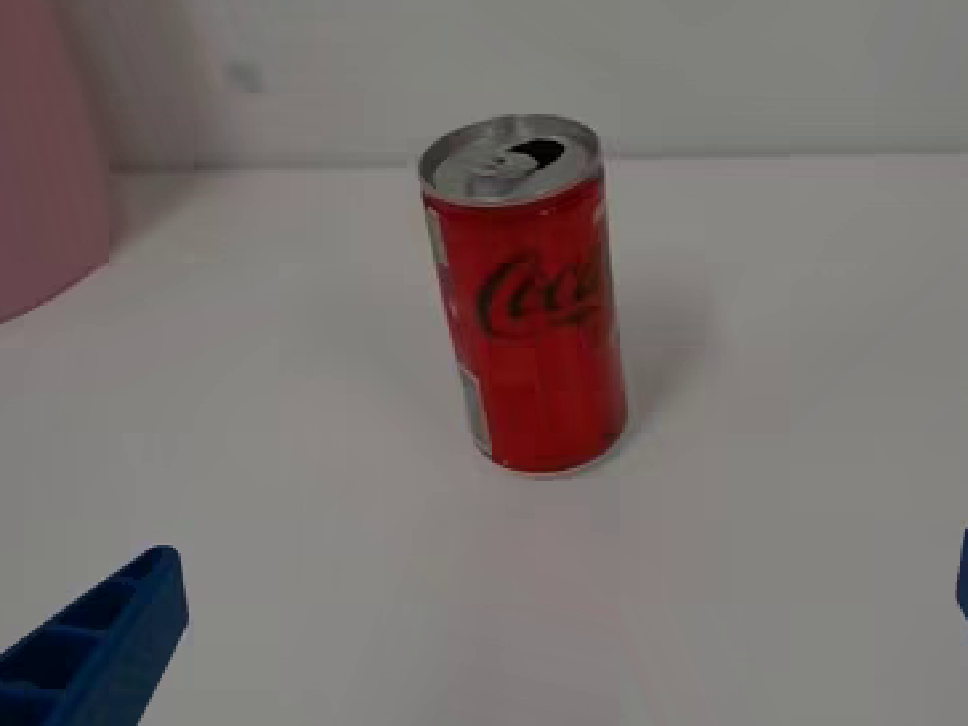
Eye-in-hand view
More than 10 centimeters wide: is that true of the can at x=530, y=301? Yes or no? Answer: No.
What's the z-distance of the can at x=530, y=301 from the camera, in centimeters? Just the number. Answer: 29.5
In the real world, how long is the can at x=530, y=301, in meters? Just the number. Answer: 0.113
